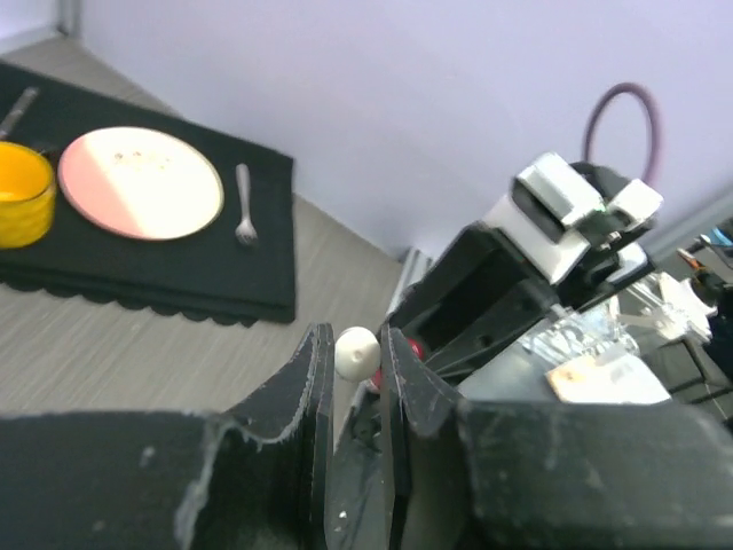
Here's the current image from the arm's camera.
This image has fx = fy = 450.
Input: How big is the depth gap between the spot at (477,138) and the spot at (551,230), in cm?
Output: 46.0
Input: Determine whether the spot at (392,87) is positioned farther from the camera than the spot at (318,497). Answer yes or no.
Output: yes
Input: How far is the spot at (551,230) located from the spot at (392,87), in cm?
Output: 52.4
